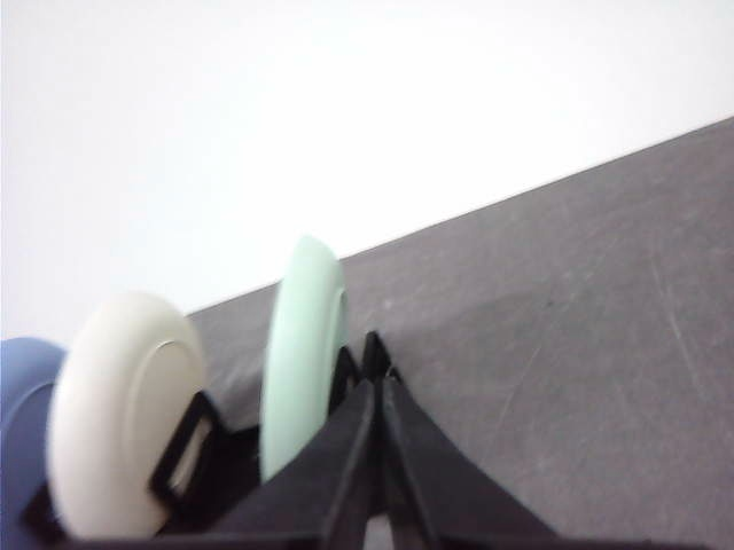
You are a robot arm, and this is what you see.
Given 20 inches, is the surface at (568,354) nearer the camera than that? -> yes
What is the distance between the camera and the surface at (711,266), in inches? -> 17.6
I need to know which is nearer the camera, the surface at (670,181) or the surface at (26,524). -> surface at (26,524)
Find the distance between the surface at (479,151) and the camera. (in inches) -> 28.1
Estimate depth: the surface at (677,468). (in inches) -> 12.2
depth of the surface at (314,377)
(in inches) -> 11.9
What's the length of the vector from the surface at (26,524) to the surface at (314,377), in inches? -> 11.8
